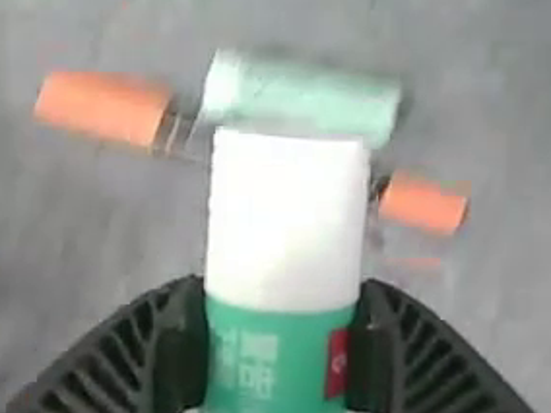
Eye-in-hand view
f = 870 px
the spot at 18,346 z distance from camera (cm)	30
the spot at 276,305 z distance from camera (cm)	12
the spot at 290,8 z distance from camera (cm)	29
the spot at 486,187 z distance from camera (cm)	28
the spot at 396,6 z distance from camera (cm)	29
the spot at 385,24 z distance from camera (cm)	29
